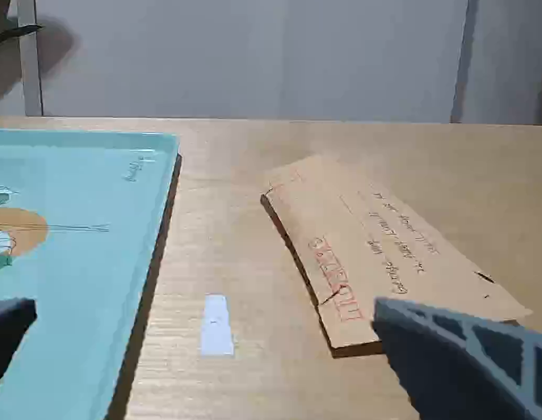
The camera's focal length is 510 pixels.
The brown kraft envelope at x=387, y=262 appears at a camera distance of 10.5 inches.
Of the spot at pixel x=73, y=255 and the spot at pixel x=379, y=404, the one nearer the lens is the spot at pixel x=379, y=404.
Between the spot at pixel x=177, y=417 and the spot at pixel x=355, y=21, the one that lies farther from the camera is the spot at pixel x=355, y=21.
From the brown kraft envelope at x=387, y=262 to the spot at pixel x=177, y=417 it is 5.1 inches.
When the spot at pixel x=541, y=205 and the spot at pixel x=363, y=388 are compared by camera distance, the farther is the spot at pixel x=541, y=205.
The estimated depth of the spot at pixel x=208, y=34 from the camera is 61.0 inches.
